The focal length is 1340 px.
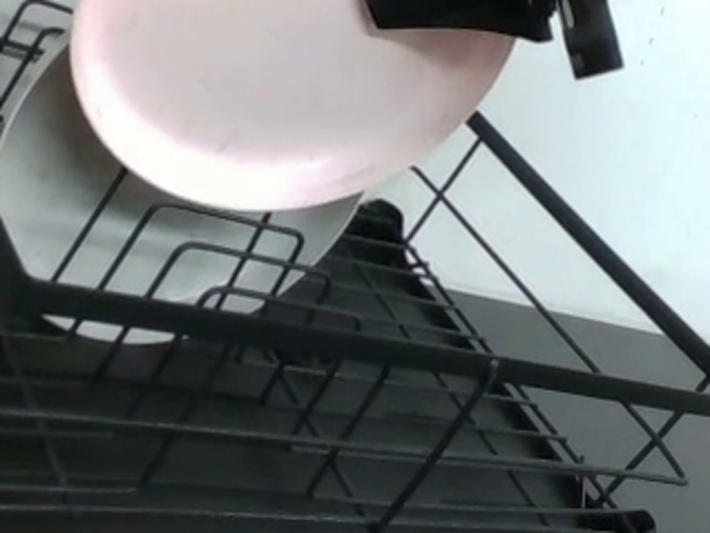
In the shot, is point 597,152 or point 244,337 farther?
point 597,152

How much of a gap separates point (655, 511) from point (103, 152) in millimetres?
435

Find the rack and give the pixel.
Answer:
(344, 331)

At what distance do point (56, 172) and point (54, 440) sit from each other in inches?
4.38

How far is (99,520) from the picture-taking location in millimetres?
541

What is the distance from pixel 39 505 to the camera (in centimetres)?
51.4

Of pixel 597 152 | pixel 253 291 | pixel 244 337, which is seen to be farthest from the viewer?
pixel 597 152

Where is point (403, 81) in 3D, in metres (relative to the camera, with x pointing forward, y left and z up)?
(0.583, -0.021, 0.081)

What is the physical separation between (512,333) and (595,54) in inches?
17.90

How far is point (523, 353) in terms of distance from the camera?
0.929 metres

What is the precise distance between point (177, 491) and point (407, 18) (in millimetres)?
223

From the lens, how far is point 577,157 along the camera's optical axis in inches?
37.31

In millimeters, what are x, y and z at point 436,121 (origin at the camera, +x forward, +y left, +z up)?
(595, -36, 65)

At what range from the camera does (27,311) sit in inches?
16.70

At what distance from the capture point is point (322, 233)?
2.141ft

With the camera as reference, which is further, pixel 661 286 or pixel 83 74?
pixel 661 286

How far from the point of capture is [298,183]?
0.589m

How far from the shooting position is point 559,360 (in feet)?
3.132
